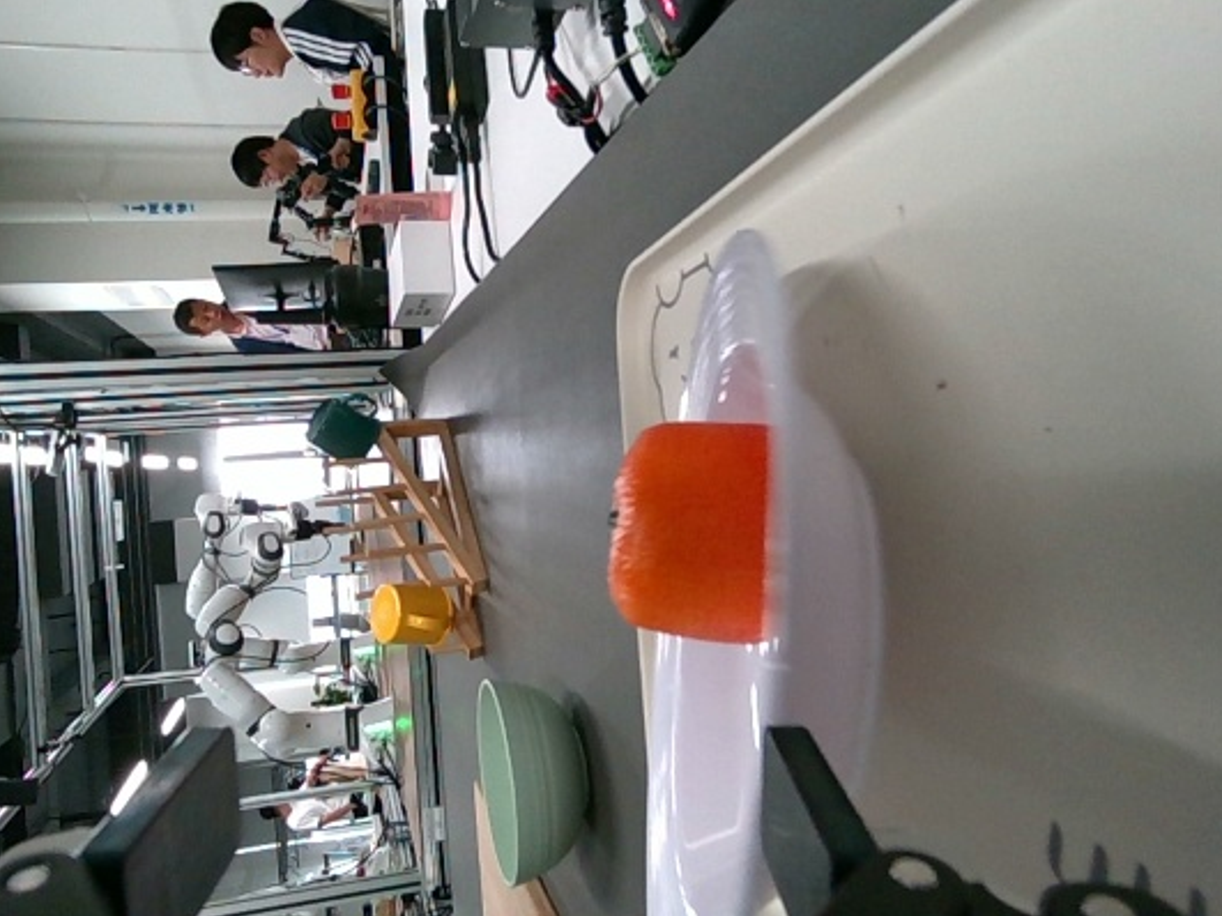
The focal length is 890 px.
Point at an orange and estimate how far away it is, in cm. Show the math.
Location: (696, 530)
Endpoints: (684, 636), (695, 422)
Span in pixels = sqrt((695 - 684)^2 + (636 - 422)^2) = 214 px
Actual span ≈ 6.0 cm
Depth = focal length * actual span / span in pixels = 890 * 6.0 / 214 = 25.0 cm
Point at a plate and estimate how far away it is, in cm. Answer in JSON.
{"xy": [721, 392], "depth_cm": 27.6}
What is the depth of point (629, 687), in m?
0.492
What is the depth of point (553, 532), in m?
0.636
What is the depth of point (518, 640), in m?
0.780
